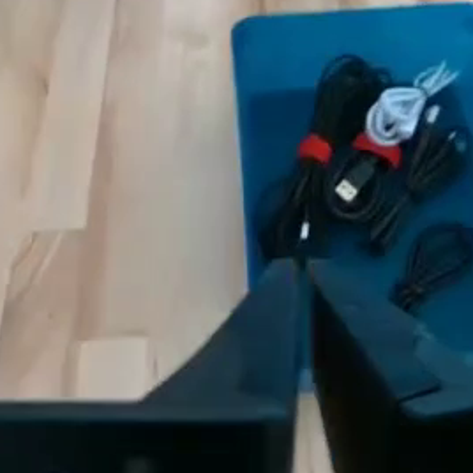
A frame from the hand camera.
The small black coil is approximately 3.4cm in width.
